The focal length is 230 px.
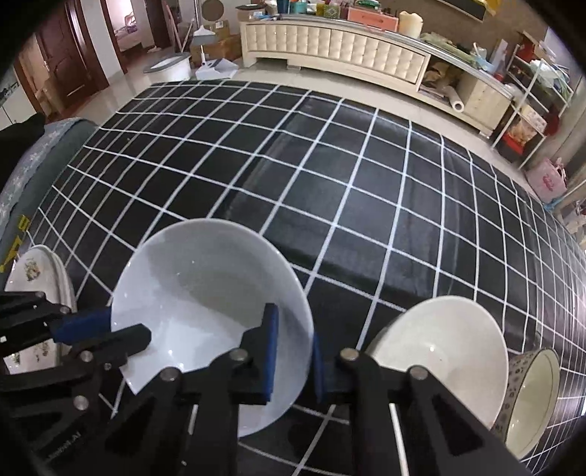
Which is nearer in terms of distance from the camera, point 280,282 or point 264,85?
point 280,282

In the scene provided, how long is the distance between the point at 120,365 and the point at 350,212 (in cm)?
19.2

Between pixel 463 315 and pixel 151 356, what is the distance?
0.184m

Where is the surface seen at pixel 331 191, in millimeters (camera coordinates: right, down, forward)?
(33, -40, 195)

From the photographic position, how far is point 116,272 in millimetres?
157

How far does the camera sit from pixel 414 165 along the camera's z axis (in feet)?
0.712

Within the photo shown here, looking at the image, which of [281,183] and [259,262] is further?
[281,183]

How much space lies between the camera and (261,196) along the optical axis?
191 mm

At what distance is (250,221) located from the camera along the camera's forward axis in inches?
7.10

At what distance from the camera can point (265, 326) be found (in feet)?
0.306

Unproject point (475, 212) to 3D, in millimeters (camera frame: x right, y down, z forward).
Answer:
(201, -32, 193)

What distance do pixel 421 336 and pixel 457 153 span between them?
25.7 centimetres

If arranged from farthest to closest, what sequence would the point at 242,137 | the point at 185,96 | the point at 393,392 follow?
the point at 185,96 > the point at 242,137 > the point at 393,392

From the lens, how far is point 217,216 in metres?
0.182

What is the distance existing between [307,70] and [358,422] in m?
1.579

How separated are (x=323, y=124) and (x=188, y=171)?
0.515 ft

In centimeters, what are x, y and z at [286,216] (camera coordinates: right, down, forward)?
(-0.5, -1.7, 18.2)

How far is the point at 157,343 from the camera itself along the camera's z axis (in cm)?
11.2

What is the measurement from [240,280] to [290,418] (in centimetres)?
9.7

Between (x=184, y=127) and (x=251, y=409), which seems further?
(x=184, y=127)

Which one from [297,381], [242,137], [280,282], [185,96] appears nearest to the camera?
[297,381]

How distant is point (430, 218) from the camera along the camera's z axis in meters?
0.186

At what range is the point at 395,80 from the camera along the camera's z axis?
0.977 metres
